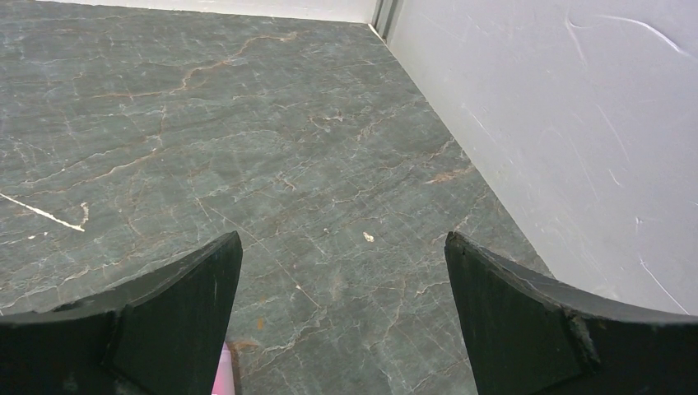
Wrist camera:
Question: Where along the depth axis is point column 281, row 46, counting from the camera?
1) 193.3 cm
2) 44.7 cm
3) 93.0 cm
Answer: 2

Question: Which is further into the scene, point column 174, row 281 or point column 654, row 272?
1) point column 174, row 281
2) point column 654, row 272
Answer: 2

Question: From the camera, how far is point column 581, row 192?
1) 31.1 cm
2) 14.5 cm
Answer: 1

Question: Distance of point column 663, row 199 from camera < 50 cm?
1) No
2) Yes
Answer: 2

